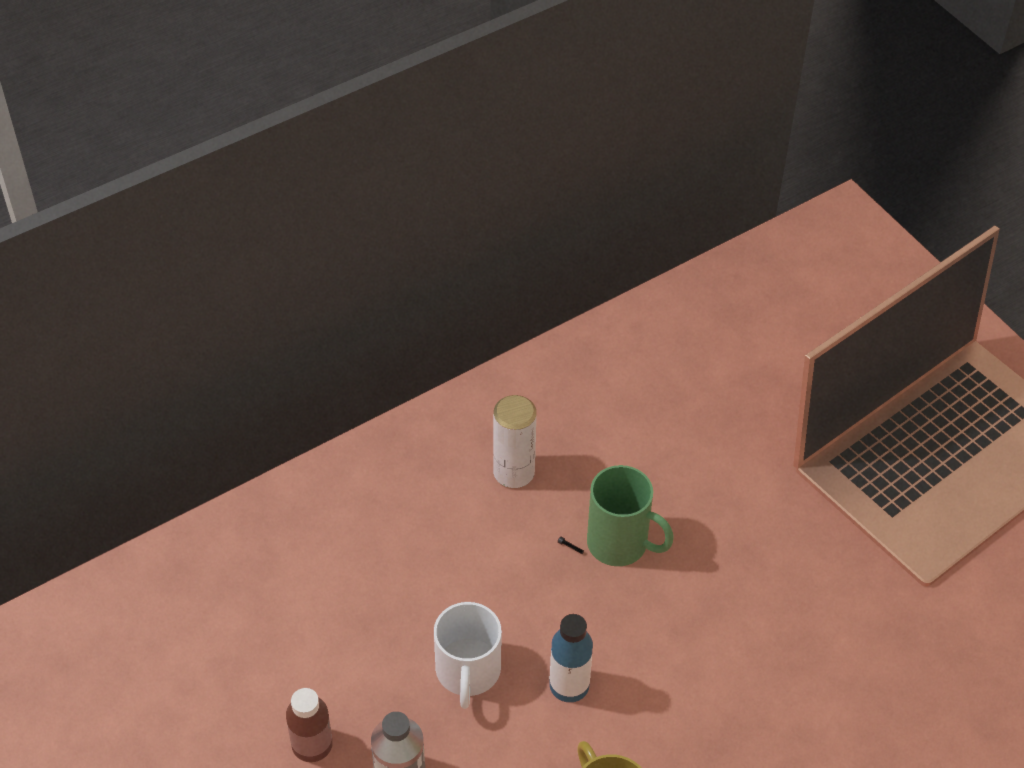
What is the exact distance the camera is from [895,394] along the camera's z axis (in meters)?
2.377

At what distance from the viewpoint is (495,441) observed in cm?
224.6

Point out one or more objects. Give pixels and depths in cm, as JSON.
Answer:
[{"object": "can", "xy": [514, 441], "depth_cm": 222.0}]

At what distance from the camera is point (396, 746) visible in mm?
1966

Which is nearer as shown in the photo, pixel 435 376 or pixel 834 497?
pixel 834 497

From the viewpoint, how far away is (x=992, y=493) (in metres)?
2.291

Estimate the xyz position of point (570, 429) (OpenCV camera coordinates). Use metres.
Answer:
(0.077, 0.060, 2.363)

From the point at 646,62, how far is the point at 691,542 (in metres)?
0.658

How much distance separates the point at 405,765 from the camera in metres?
1.981

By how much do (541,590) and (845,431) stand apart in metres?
0.460

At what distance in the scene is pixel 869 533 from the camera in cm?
225.4

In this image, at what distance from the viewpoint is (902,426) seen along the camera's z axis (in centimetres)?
235.5

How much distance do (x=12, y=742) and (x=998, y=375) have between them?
52.73 inches

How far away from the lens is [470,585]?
221.4cm

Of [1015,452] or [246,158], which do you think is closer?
[246,158]

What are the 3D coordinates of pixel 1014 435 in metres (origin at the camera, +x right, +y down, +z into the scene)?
(0.655, 0.067, 2.349)

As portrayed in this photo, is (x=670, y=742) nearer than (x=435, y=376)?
Yes

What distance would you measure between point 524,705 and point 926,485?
1.965ft
